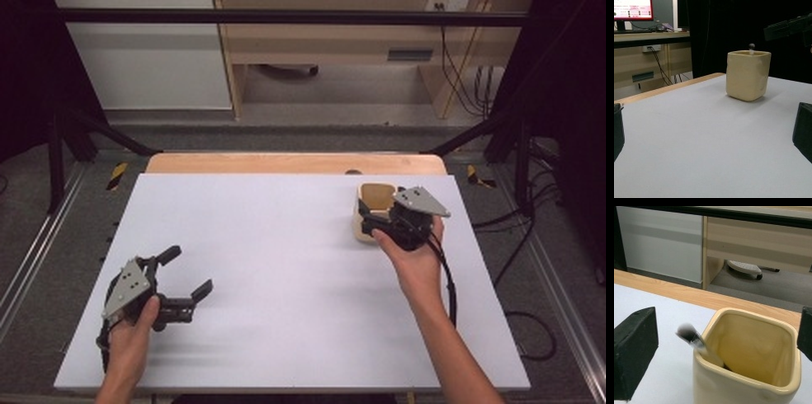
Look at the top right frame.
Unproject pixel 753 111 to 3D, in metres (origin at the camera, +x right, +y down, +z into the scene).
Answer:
(0.083, 0.026, 0.397)

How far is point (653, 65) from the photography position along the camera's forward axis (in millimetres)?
1560

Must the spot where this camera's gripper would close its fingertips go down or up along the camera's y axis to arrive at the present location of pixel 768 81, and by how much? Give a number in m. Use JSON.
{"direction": "up", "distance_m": 0.065}

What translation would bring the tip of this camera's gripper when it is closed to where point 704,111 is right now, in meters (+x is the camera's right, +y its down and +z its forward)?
(-0.013, 0.020, 0.268)

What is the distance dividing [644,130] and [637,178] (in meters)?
0.11

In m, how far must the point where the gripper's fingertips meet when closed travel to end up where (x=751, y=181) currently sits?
0.14

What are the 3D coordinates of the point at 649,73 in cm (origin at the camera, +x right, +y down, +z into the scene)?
(-57.7, -22.7, 155.4)

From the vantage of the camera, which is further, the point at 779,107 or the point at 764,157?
the point at 779,107

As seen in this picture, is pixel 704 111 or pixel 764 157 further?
pixel 704 111

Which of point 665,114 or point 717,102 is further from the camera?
point 717,102

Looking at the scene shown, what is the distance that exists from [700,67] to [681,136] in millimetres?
1342

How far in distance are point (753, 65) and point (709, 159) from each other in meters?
0.24

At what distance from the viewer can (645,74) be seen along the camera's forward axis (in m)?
1.53

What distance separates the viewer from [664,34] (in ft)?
4.60

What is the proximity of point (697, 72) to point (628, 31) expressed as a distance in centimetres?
72.3

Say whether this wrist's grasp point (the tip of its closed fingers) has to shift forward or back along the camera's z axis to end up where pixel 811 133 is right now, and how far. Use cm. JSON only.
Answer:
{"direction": "back", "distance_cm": 2.9}

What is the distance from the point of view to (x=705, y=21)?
1.41 meters

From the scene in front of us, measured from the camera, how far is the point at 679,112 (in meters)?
0.37

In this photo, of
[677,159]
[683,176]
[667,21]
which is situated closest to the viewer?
[683,176]

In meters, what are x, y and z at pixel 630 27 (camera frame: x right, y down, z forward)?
(-1.083, -0.946, 2.235)

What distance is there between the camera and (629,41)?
1.04 m

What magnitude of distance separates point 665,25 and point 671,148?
1829 millimetres

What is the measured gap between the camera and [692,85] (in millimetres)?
550

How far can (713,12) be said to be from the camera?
1363mm

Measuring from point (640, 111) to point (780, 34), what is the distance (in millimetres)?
315

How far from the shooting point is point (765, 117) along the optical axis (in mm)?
370

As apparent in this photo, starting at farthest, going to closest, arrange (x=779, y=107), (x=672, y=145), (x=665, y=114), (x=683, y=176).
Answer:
(x=779, y=107)
(x=665, y=114)
(x=672, y=145)
(x=683, y=176)
